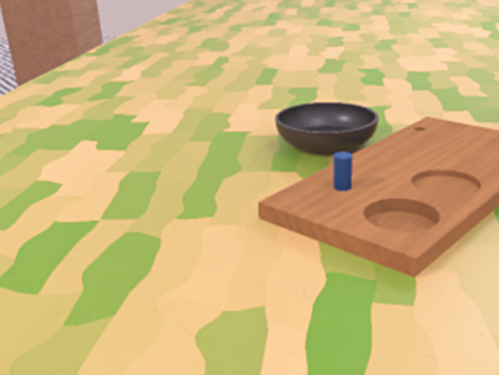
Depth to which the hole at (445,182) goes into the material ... 5 millimetres
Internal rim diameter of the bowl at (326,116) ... 78 millimetres
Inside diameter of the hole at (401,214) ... 44 millimetres
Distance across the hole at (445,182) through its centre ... 43 millimetres
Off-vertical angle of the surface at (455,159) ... 90 deg
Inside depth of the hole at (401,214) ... 9 millimetres
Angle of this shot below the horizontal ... 24 deg
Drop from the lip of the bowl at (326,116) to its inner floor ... 18 millimetres
